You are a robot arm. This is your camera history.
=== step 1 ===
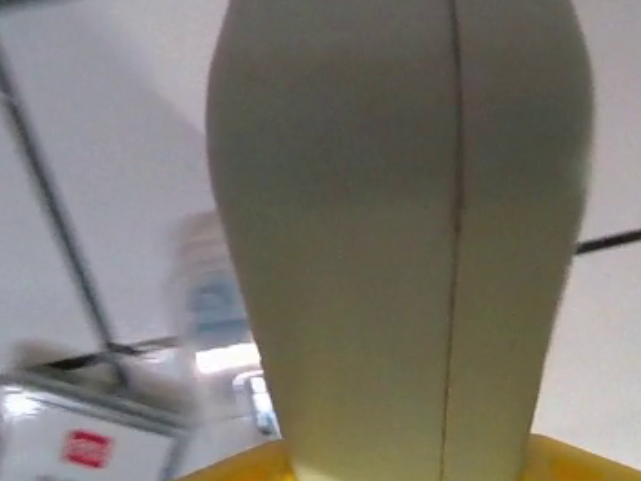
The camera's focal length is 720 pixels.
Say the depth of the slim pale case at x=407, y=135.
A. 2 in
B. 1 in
A
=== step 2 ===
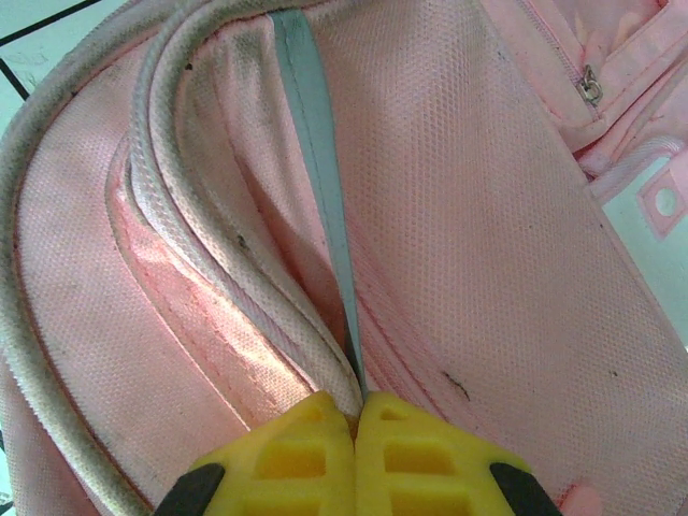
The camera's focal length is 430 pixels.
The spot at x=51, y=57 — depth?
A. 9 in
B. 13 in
A
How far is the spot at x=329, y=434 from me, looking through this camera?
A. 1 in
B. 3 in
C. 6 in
B
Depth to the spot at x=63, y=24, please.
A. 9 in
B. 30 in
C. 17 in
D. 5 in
A
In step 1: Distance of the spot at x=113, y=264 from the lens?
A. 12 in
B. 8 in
B
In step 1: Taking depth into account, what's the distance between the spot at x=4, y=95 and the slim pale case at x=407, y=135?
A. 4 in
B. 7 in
B
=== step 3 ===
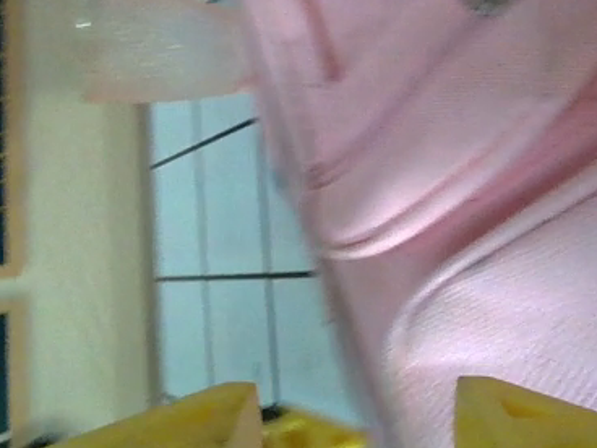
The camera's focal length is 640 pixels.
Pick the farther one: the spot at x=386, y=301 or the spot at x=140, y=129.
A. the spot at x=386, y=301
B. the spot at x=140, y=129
B
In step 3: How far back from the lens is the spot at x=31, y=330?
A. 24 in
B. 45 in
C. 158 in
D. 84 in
A
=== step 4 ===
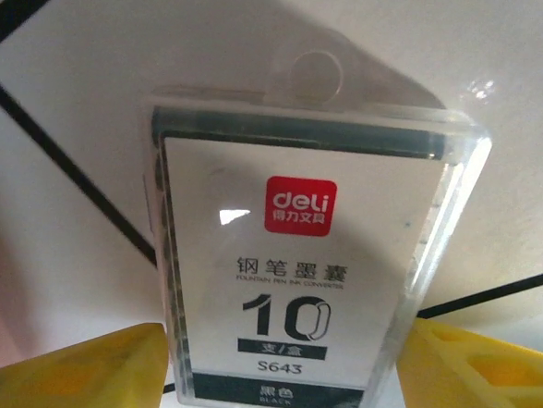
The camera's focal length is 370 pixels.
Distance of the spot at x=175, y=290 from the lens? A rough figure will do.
3 in
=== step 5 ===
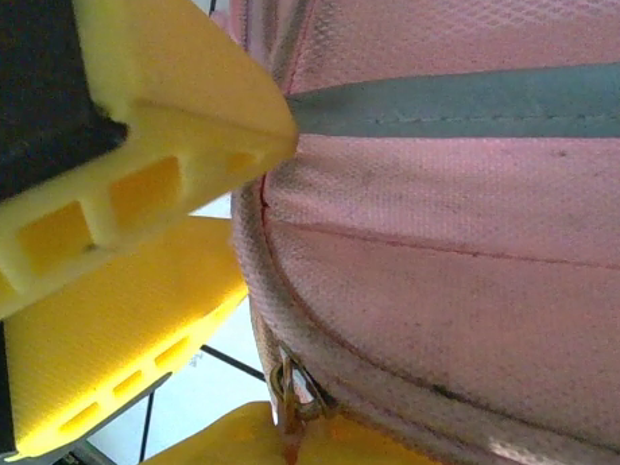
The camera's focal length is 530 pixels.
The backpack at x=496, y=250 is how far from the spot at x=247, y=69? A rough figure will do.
2 in
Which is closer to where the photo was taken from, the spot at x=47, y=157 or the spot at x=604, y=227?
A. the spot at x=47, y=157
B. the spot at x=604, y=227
A
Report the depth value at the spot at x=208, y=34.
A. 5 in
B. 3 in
B
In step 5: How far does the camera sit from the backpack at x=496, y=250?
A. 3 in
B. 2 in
A
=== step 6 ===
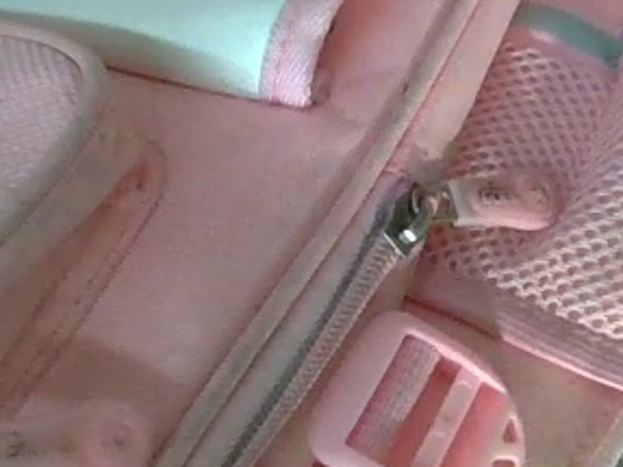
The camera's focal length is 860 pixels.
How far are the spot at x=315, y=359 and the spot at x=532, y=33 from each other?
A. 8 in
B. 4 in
B
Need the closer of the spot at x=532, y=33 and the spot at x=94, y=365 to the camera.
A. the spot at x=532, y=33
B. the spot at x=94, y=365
B
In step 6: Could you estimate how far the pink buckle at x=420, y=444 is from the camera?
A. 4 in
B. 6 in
B
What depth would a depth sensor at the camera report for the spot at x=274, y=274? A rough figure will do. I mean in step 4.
3 in
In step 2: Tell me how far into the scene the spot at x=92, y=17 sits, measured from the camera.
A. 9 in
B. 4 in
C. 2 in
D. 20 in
A
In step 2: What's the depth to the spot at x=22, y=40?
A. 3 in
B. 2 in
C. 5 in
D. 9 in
D
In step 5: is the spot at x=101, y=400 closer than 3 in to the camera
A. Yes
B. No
B
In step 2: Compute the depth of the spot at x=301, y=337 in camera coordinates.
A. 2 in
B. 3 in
B
